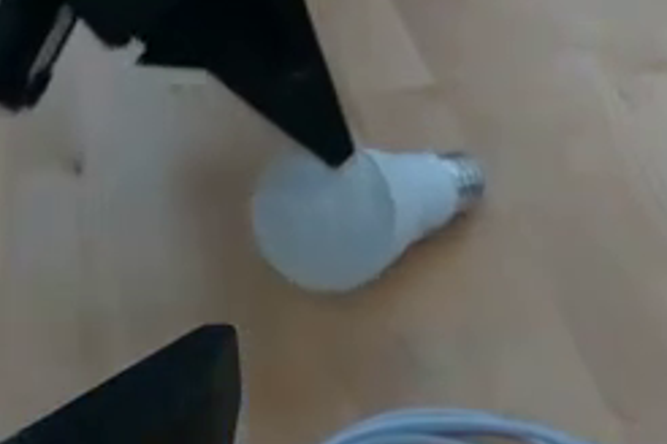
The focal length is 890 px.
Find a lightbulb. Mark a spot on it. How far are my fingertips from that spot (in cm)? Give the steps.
Where the fingertips would meet: pixel (472, 360), depth: about 10.9 cm
Lightbulb: pixel (340, 217), depth: about 32.6 cm
Forward = object depth - fingertip depth = 32.6 - 10.9 = 21.7 cm
Right of the fingertips: about -2.8 cm
Down from the fingertips: about -1.5 cm
Total distance = sqrt(forward^2 + right^2 + down^2) = sqrt(21.7^2 + (-2.8)^2 + (-1.5)^2) = 21.9 cm
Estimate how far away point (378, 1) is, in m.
0.493
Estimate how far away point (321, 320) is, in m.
0.343
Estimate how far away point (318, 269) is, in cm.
33.3
